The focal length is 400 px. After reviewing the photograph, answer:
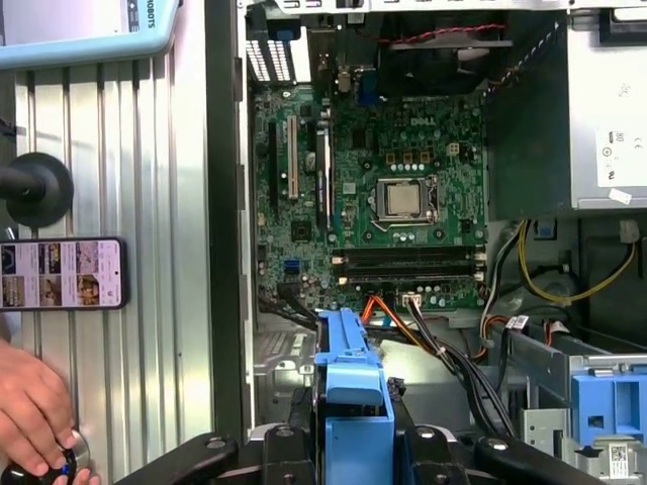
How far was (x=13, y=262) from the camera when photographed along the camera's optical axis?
0.436 m

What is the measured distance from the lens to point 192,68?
443 mm

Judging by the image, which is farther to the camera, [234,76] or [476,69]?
[476,69]

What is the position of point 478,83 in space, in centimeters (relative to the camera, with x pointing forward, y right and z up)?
(35.1, 13.7, 14.5)

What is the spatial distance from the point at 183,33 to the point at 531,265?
46.3 centimetres

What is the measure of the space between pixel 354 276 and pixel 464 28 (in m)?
0.240

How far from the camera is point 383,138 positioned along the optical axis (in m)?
0.427

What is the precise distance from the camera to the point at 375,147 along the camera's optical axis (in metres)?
0.422

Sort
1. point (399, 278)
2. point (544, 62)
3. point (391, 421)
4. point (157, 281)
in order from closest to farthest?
point (391, 421) < point (544, 62) < point (399, 278) < point (157, 281)

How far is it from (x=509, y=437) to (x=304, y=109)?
38.1 cm

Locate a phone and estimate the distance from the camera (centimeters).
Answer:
[62,273], 43.4 centimeters

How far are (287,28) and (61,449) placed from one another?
472 millimetres

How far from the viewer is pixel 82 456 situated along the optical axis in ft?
1.454

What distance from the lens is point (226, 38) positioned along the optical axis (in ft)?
0.892

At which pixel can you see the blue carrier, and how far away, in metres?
(353, 374), 0.126 metres

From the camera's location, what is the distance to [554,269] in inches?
17.05

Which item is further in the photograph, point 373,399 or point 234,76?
point 234,76

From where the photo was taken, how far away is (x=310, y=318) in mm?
364

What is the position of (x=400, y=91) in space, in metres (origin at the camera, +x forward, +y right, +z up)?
(0.371, 0.072, 0.145)
